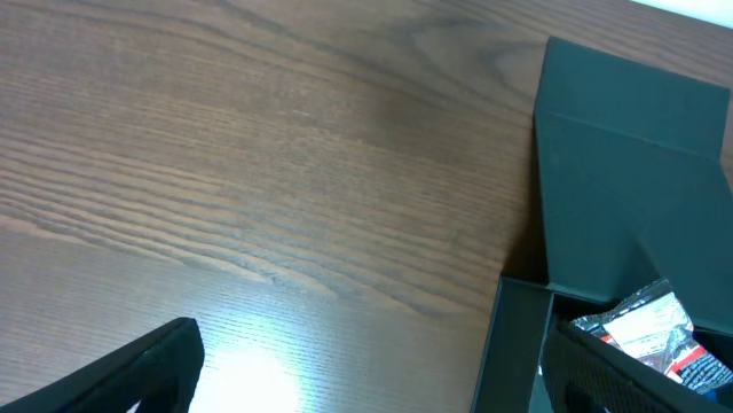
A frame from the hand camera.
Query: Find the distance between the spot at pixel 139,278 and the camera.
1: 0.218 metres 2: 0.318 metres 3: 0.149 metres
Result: 2
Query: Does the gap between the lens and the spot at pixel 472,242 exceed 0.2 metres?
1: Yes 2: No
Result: 1
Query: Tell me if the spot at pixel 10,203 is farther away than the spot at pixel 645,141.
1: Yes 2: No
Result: 2
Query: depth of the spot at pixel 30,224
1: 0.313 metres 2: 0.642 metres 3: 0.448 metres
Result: 1
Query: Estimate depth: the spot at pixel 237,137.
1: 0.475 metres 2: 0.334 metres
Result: 2
